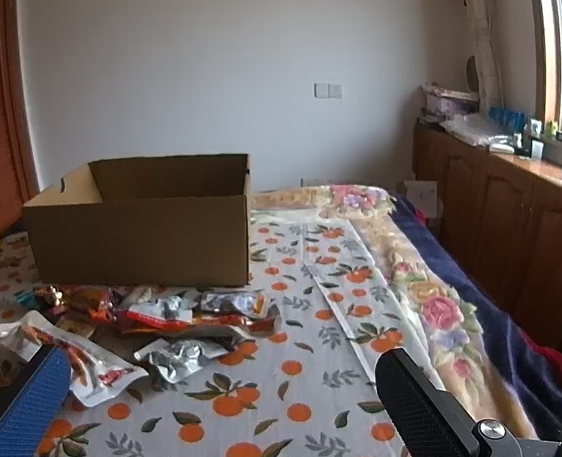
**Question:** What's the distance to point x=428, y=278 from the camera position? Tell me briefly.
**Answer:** Point x=428, y=278 has a depth from the camera of 95.3 cm.

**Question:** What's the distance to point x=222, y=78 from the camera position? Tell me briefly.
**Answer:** Point x=222, y=78 has a depth from the camera of 202.9 cm.

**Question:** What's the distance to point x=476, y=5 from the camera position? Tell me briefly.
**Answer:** Point x=476, y=5 has a depth from the camera of 160.6 cm.

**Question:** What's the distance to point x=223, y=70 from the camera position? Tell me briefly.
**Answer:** Point x=223, y=70 has a depth from the camera of 201.1 cm.

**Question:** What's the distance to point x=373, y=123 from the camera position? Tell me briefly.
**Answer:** Point x=373, y=123 has a depth from the camera of 222.7 cm.

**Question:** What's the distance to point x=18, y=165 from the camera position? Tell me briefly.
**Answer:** Point x=18, y=165 has a depth from the camera of 113.0 cm.

